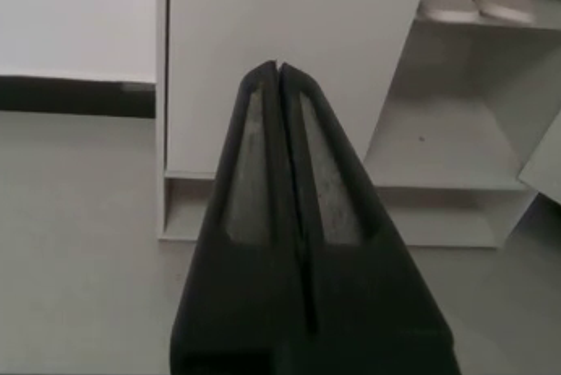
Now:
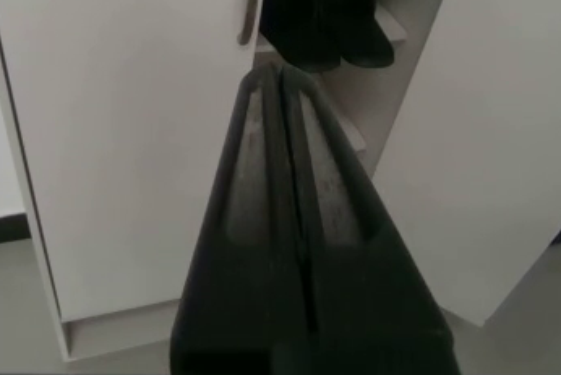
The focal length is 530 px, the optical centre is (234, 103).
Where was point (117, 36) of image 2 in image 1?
out of view
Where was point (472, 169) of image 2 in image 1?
out of view
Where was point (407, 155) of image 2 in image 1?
out of view
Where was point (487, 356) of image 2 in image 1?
out of view
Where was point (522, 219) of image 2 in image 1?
out of view
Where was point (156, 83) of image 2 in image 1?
out of view
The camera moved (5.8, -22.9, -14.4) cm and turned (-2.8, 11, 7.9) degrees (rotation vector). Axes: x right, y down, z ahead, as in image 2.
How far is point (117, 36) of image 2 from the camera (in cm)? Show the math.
Match in image 1: out of view, so can't triangulate
Estimated depth ≈ 44.5 cm
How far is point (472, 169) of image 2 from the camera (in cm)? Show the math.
Match in image 1: out of view, so can't triangulate
Estimated depth ≈ 63.8 cm
